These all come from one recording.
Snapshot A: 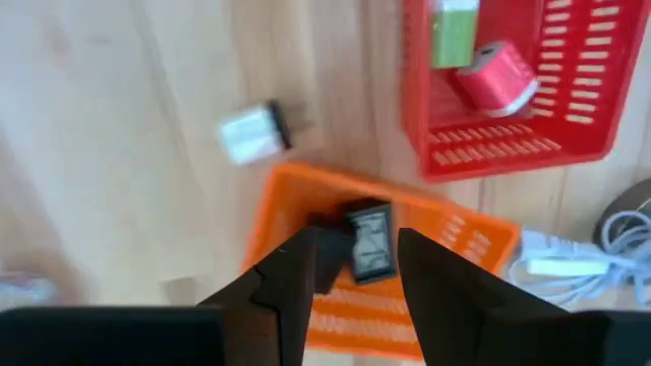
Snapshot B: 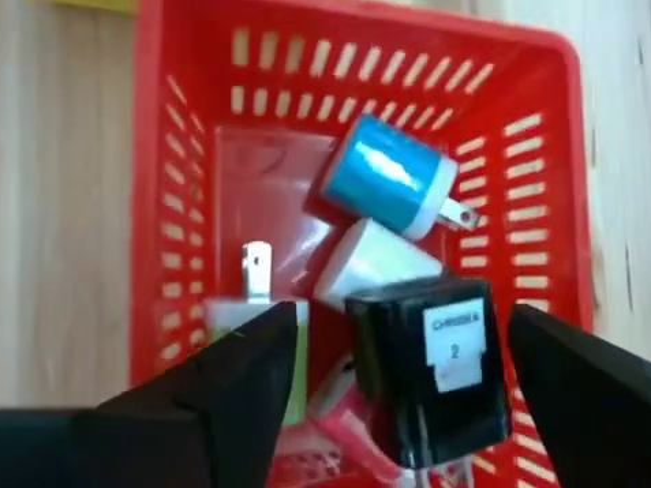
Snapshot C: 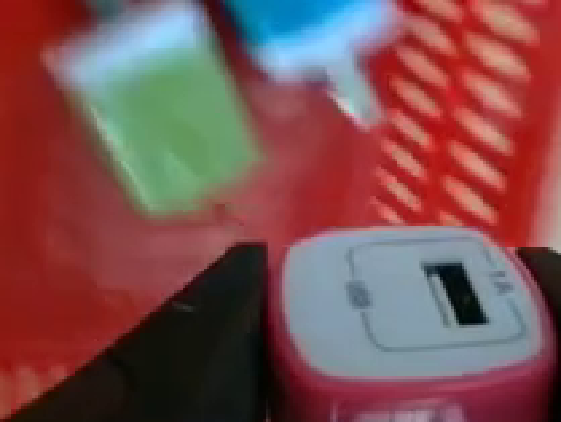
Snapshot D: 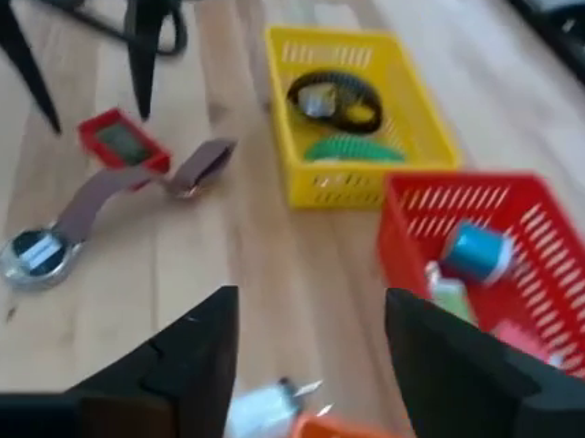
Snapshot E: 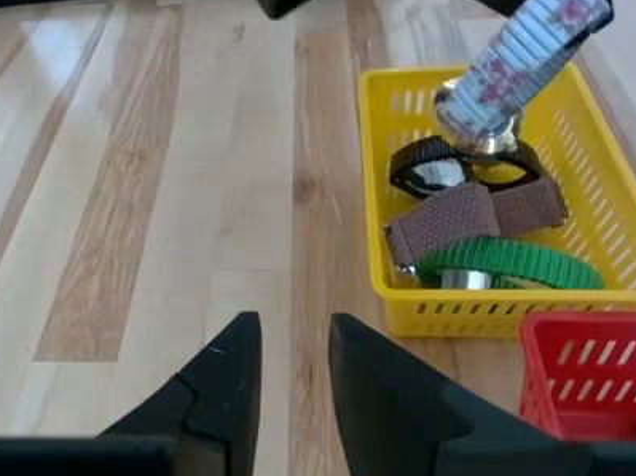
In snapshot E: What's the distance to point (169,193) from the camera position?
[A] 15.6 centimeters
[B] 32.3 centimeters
B
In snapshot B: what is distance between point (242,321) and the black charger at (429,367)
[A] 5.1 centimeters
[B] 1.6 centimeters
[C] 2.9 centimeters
A
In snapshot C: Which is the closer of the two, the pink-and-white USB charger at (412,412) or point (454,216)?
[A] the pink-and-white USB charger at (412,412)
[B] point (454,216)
A
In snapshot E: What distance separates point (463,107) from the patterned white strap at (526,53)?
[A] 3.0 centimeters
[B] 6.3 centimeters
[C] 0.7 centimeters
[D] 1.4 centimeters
A
